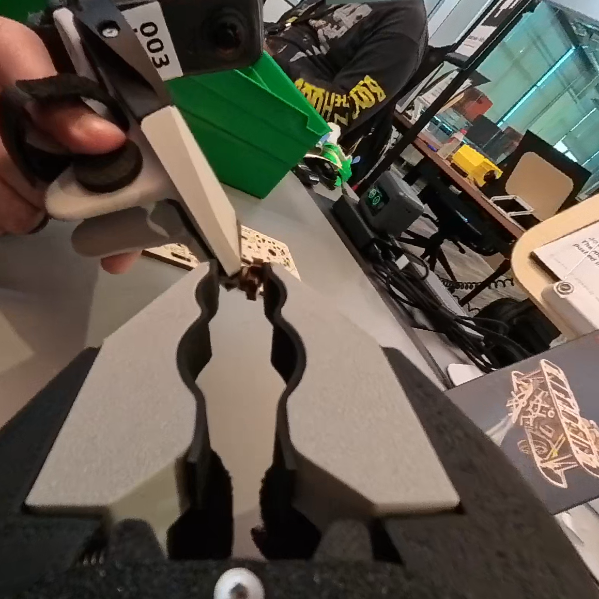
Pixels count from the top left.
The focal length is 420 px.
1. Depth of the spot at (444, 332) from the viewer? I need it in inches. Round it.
around 21 in
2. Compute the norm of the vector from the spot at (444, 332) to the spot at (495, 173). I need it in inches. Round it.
around 104 in
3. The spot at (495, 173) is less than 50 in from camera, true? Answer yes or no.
no
